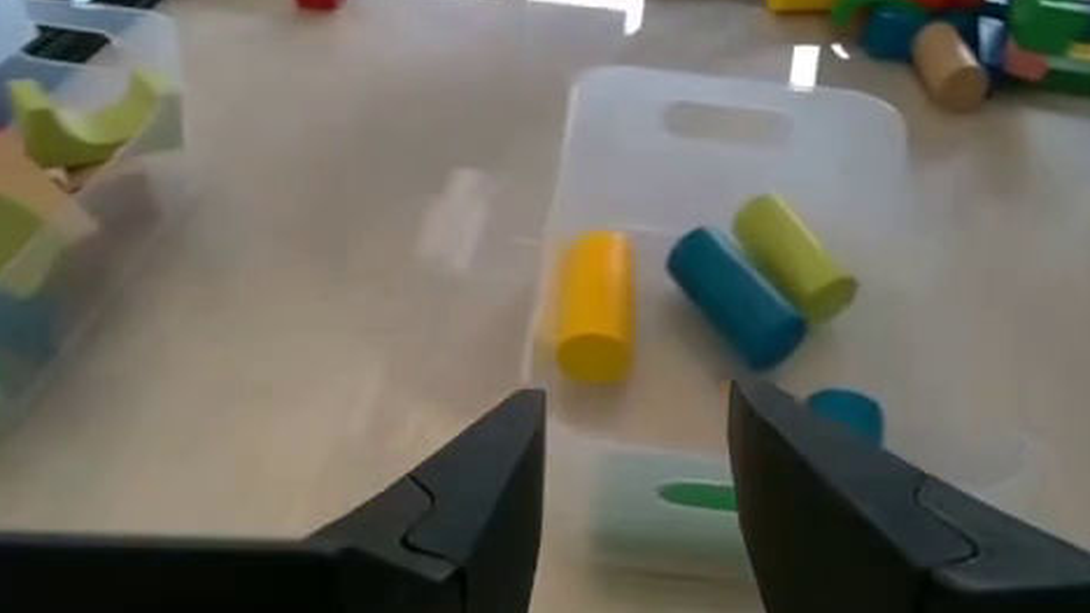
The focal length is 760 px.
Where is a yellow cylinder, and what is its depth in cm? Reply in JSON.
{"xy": [597, 264], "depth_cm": 30.6}
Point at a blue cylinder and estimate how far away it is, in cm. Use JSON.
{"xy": [744, 304], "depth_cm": 29.7}
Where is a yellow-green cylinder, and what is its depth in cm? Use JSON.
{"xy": [804, 273], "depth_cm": 31.1}
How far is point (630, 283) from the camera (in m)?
0.310
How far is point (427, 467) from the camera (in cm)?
7.5
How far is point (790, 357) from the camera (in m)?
0.320
